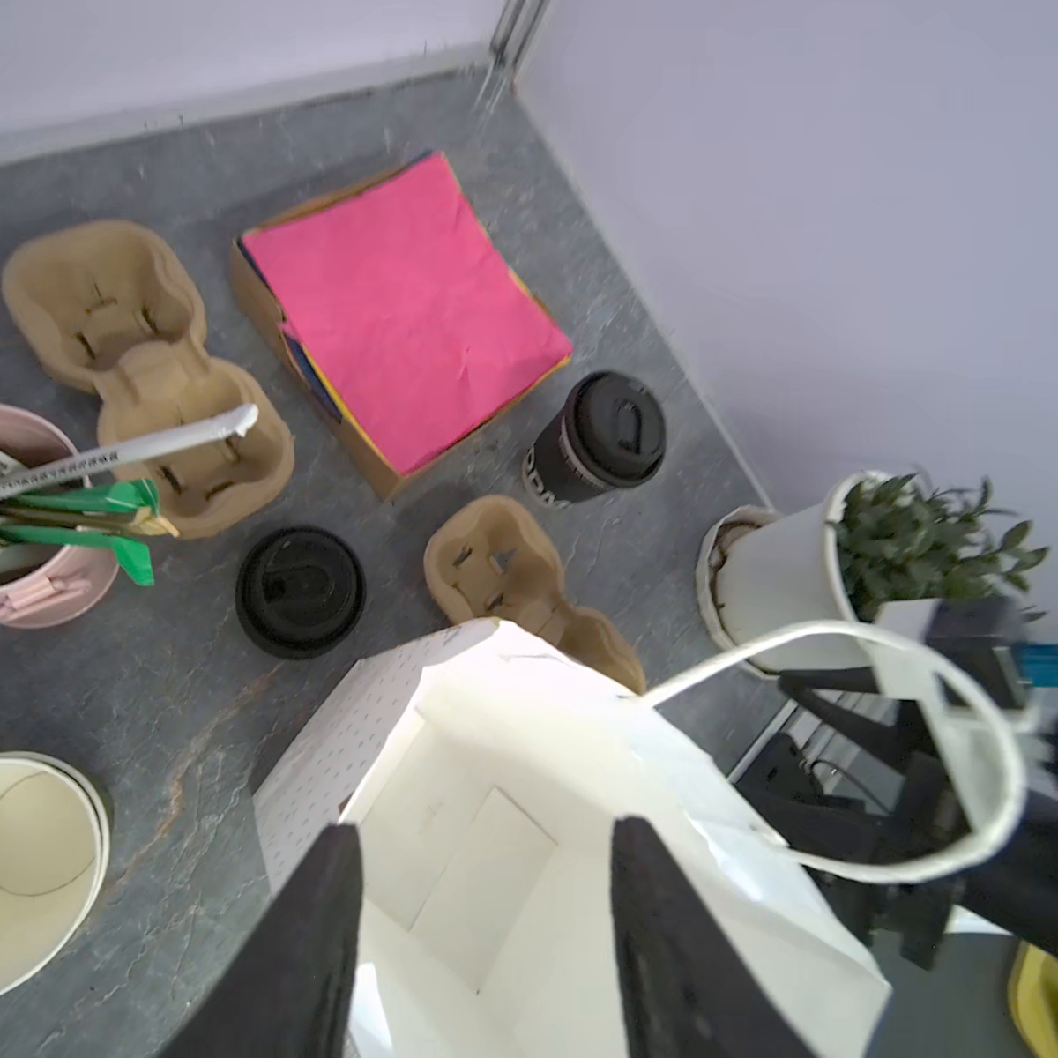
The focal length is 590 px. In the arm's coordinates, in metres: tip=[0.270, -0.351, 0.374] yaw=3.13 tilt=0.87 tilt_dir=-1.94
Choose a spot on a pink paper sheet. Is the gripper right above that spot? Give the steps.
Pink paper sheet: at (421, 328)
Spot straight below the gripper: (279, 769)
Offset right in the image ≈ 0.077 m
Offset up in the image ≈ 0.313 m
Image right, in the arm's axes = (cos(yaw), sin(yaw)) = (cos(3.13), sin(3.13)) = (-1.000, 0.012)
Image up, in the arm's axes = (-sin(yaw), cos(yaw)) = (-0.012, -1.000)
Move = offset right · image right + offset up · image up = 0.077 · (-1.000, 0.012) + 0.313 · (-0.012, -1.000) = (-0.081, -0.312) m
Target = tip + move = (0.270, -0.351) + (-0.081, -0.312) = (0.189, -0.663) m
Length of the move = √((-0.081)² + (-0.312)²) = 0.322 m
Lined up (within 0.02 m)? 0.322 ≥ 0.02, so no
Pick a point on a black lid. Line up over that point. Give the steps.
Black lid: at (303, 578)
Spot straight below the gripper: (279, 769)
Offset right in the image ≈ 0.004 m
Offset up in the image ≈ 0.117 m
Image right, in the arm's axes = (cos(yaw), sin(yaw)) = (cos(3.13), sin(3.13)) = (-1.000, 0.012)
Image up, in the arm's axes = (-sin(yaw), cos(yaw)) = (-0.012, -1.000)
Move = offset right · image right + offset up · image up = 0.004 · (-1.000, 0.012) + 0.117 · (-0.012, -1.000) = (-0.005, -0.117) m
Target = tip + move = (0.270, -0.351) + (-0.005, -0.117) = (0.265, -0.468) m
Length of the move = √((-0.005)² + (-0.117)²) = 0.117 m
Lined up before the move (within 0.02 m)? 0.117 ≥ 0.02, so no
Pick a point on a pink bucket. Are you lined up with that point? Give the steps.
Pink bucket: at (45, 585)
Spot straight below the gripper: (279, 769)
Offset right in the image ≈ -0.130 m
Offset up in the image ≈ 0.086 m
Image right, in the arm's axes = (cos(yaw), sin(yaw)) = (cos(3.13), sin(3.13)) = (-1.000, 0.012)
Image up, in the arm's axes = (-sin(yaw), cos(yaw)) = (-0.012, -1.000)
Move = offset right · image right + offset up · image up = -0.130 · (-1.000, 0.012) + 0.086 · (-0.012, -1.000) = (0.129, -0.088) m
Target = tip + move = (0.270, -0.351) + (0.129, -0.088) = (0.399, -0.439) m
Length of the move = √(0.129² + (-0.088)²) = 0.156 m
Lined up (within 0.02 m)? 0.156 ≥ 0.02, so no
